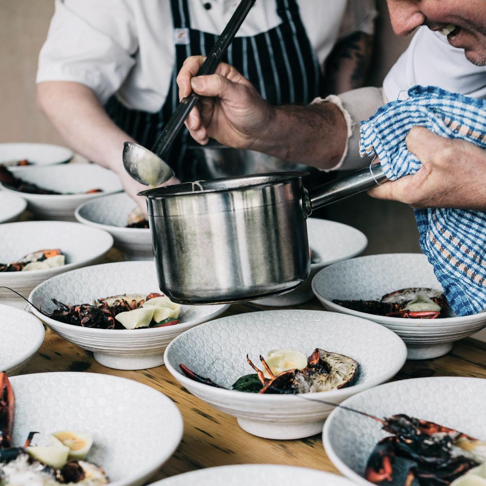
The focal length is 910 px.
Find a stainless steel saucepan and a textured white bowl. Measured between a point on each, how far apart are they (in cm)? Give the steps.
Stainless steel saucepan: pixel (239, 234), depth ≈ 87.2 cm
Textured white bowl: pixel (281, 333), depth ≈ 104.1 cm
Difference across the image ≈ 12.1 cm
Depth difference = 104.1 - 87.2 = 16.9 cm
Distance = sqrt(difference across the image^2 + depth difference^2) = sqrt(12.1^2 + 16.9^2) = 20.8 cm
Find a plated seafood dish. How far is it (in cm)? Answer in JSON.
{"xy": [293, 373], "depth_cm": 90.4}
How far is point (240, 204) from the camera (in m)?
0.864
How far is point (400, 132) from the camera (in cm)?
98.2
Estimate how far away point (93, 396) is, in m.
0.891
